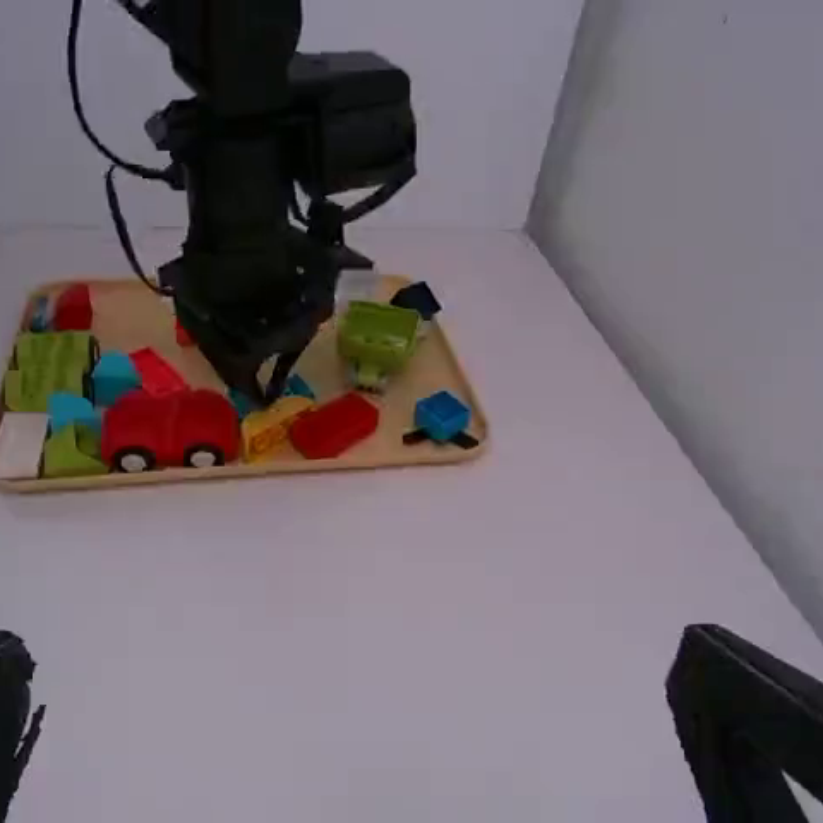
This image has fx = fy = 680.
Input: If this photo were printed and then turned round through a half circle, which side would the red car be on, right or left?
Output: Right.
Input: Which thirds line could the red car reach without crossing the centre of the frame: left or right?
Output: Left.
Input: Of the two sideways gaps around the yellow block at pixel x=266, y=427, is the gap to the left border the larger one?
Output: No.
